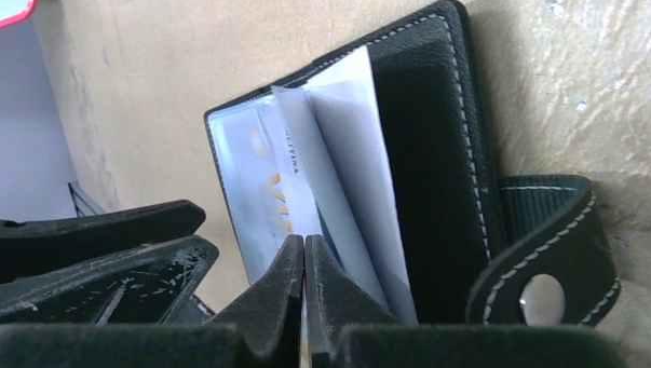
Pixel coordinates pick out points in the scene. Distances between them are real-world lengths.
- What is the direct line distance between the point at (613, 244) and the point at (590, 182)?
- 15 millimetres
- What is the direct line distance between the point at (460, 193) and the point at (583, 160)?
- 28 millimetres
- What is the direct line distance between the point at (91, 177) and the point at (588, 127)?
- 595 millimetres
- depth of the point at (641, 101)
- 87 millimetres
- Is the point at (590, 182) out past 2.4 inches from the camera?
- yes
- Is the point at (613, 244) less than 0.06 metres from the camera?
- no
